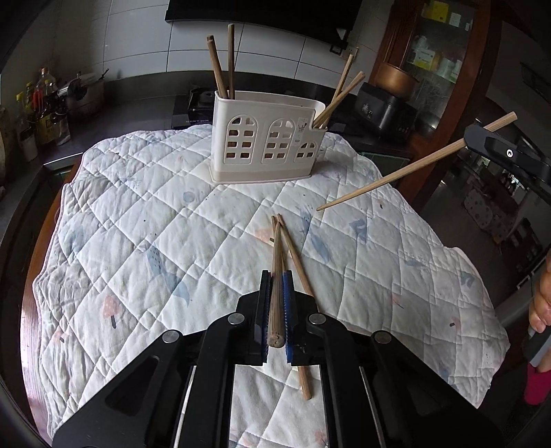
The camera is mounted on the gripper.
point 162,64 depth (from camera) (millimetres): 658
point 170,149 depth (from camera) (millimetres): 390
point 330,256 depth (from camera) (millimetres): 286
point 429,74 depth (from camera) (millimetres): 737
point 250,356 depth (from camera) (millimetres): 66
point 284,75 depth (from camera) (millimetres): 932
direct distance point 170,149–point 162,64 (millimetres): 698
